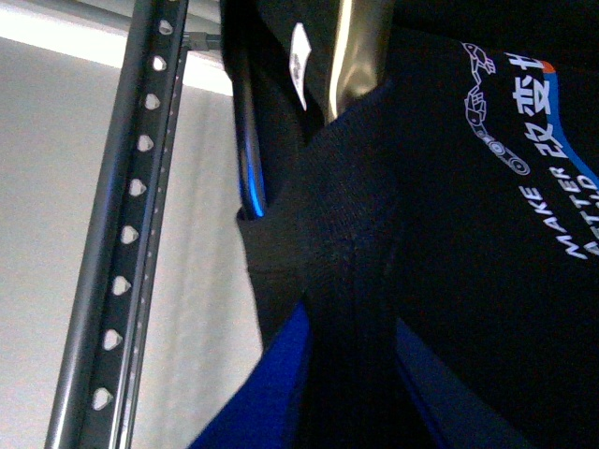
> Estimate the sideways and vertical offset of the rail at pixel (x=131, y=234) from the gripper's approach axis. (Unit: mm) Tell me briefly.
Go 193 millimetres to the left and 141 millimetres down.
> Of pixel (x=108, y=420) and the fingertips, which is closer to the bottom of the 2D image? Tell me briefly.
Pixel (x=108, y=420) is nearer the bottom of the 2D image than the fingertips.
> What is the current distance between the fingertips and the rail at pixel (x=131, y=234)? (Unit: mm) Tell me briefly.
Around 362 millimetres to the rail at pixel (x=131, y=234).
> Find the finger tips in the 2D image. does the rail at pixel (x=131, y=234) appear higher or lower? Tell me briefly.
In the 2D image, the rail at pixel (x=131, y=234) appears higher than the finger tips.
